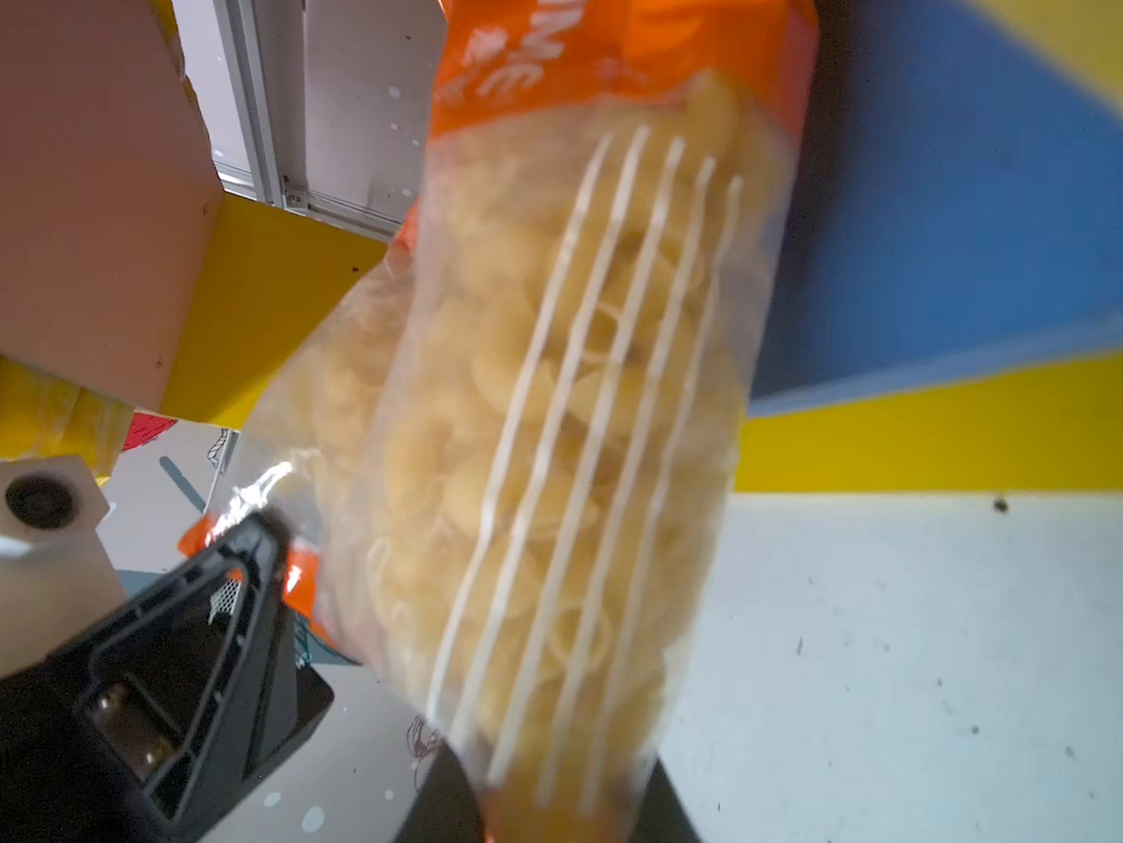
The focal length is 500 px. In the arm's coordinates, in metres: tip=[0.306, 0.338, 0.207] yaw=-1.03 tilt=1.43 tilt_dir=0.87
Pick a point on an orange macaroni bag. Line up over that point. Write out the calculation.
Orange macaroni bag: pixel (635, 156)
Where the gripper would land: (1107, 761)
Offset right in the picture ≈ 0.074 m (as if seen from straight overhead; perspective puts the point's pixel left of the landing spot)
Offset up in the picture ≈ 0.043 m
Picture right, in the arm's axes = (cos(yaw), sin(yaw)) = (cos(-1.03), sin(-1.03)) = (0.515, -0.857)
Picture up, in the arm's axes = (-sin(yaw), cos(yaw)) = (0.857, 0.515)
Move = offset right × picture right + offset up × picture up = 0.074 × (0.515, -0.857) + 0.043 × (0.857, 0.515) = (0.075, -0.041) m
Goal = tip + move = (0.306, 0.338) + (0.075, -0.041) = (0.381, 0.297) m
Length of the move = √(0.075² + (-0.041)²) = 0.085 m
Already lined up (within 0.02 m)? 0.085 ≥ 0.02, so no
